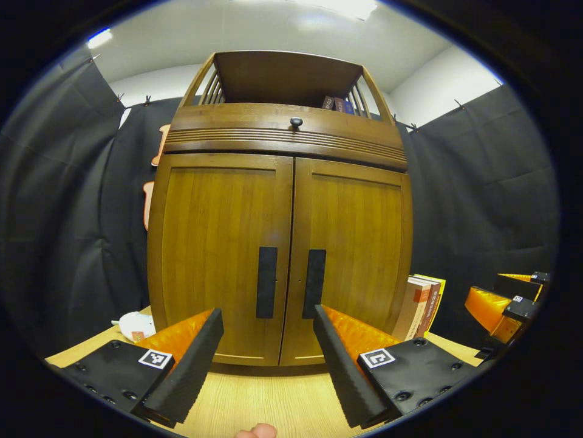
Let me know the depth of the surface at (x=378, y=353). 66 mm
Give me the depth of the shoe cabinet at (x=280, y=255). 340 mm
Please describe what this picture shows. A gripper with black and orange fingers faces a brown wooden cabinet, with books beside it and dark curtains around it.
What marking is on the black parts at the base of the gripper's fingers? Each has a small square black-and-white coded tag.
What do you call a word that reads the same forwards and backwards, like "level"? It is called a palindrome.
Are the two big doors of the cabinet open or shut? They are shut.
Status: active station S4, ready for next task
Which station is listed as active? Station S4
